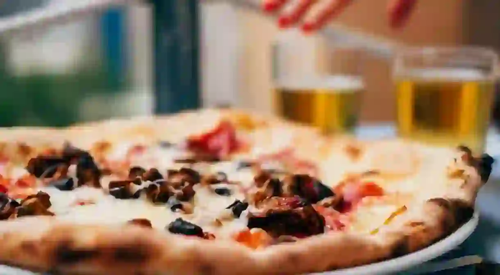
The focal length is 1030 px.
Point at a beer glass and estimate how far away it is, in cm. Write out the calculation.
Position in the image: (317, 82)
Opposite edges: (281, 34), (352, 130)
Apparent size = √((352 − 281)² + (130 − 34)²) = 119 px
Real size ≈ 10.6 cm
Distance from the camera = focal length × real size ÷ apparent size = 1030 × 10.6 ÷ 119 = 91.7 cm
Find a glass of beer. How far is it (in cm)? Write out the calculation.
Position in the image: (445, 95)
Opposite edges: (416, 49), (481, 152)
Apparent size = √((481 − 416)² + (152 − 49)²) = 122 px
Real size ≈ 9.5 cm
Distance from the camera = focal length × real size ÷ apparent size = 1030 × 9.5 ÷ 122 = 80.2 cm
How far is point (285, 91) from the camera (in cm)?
90.2
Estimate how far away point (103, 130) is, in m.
0.797
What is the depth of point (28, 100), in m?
1.163
